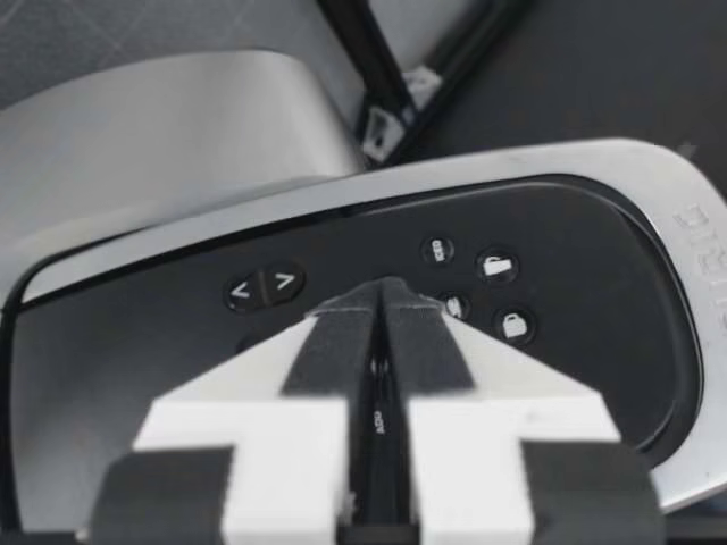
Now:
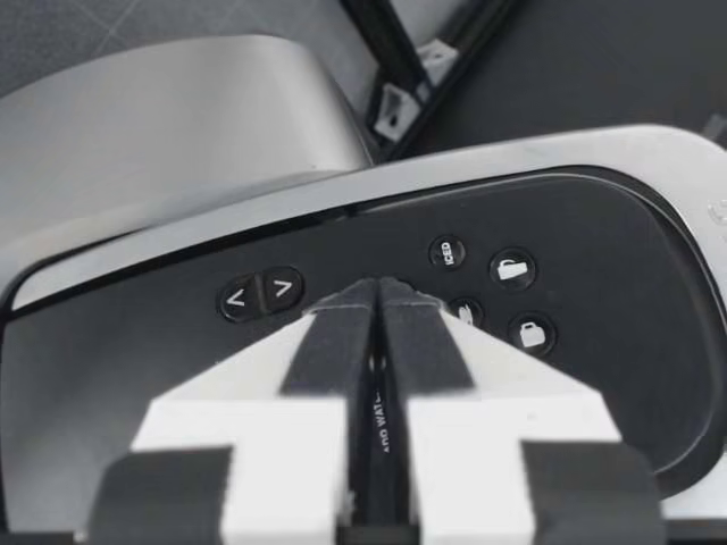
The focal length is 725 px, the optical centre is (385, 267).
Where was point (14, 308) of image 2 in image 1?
[24, 300]
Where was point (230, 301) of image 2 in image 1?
[234, 293]
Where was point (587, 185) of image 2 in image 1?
[566, 192]
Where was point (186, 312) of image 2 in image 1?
[192, 303]
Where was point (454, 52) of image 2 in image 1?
[439, 79]
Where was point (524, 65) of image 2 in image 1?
[505, 91]
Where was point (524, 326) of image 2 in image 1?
[507, 318]
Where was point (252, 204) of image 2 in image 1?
[256, 205]
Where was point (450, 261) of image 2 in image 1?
[440, 258]
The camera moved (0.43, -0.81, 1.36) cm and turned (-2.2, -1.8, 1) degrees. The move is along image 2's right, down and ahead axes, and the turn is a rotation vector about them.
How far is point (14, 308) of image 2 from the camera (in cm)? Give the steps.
Same point in image 1: (24, 300)
Lens distortion: small
Corrected for the turn = (24, 300) rotated by (2.2, 1.8, -1) degrees = (53, 278)
Shift in x = 53 − 14 = 39 px
Pixels from centre = 53 − 385 = -332 px
Depth = (focal length × move right − pixels from centre × move ahead) ÷ shift = (725 × 0.43 − (-332) × 1.36) ÷ 39 = (311.75 − (-451.52)) ÷ 39 = 763.27 ÷ 39 = 19.6 cm
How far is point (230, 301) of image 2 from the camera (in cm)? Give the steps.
Same point in image 1: (234, 293)
Lens distortion: small
Corrected for the turn = (234, 293) rotated by (2.2, 1.8, -1) degrees = (258, 267)
Shift in y = 267 − 301 = -34 px
Pixels from centre = 267 − 267 = 0 px
Depth = (focal length × move down − pixels from centre × move ahead) ÷ shift = (725 × (-0.81) − 0 × 1.36) ÷ (-34) = (-587.25 − 0) ÷ (-34) = -587.25 ÷ (-34) = 17.3 cm
